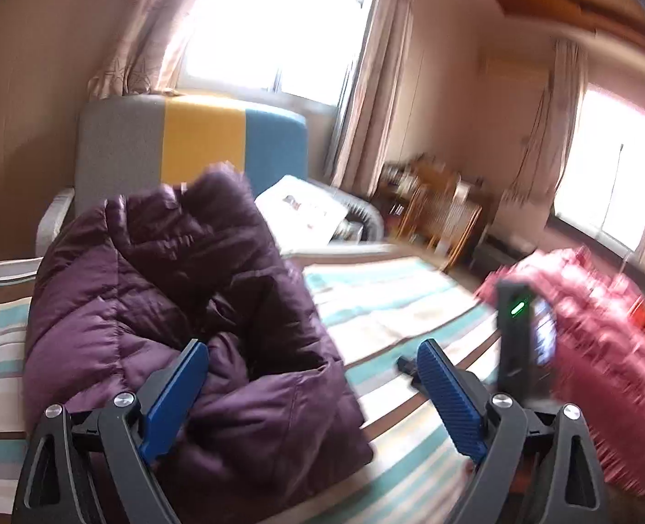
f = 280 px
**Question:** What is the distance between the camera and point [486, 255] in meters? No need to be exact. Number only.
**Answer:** 2.2

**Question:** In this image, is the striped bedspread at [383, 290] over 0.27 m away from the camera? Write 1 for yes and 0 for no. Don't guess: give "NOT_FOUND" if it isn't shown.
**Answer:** 1

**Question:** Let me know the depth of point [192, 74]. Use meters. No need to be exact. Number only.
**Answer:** 1.1

